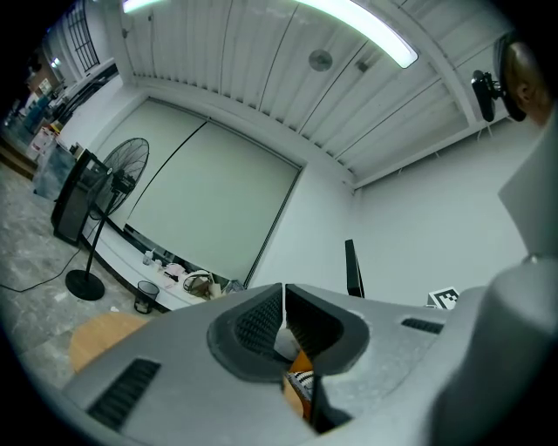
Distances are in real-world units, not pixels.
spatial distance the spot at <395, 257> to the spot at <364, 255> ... 42 centimeters.
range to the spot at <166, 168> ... 134 centimeters.
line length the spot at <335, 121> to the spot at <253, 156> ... 124 centimeters.
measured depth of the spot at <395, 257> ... 112 centimeters.
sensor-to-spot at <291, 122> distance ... 167 centimeters.
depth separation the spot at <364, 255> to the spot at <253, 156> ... 30 centimeters.
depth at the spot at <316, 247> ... 166 centimeters.
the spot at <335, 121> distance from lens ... 141 centimeters.
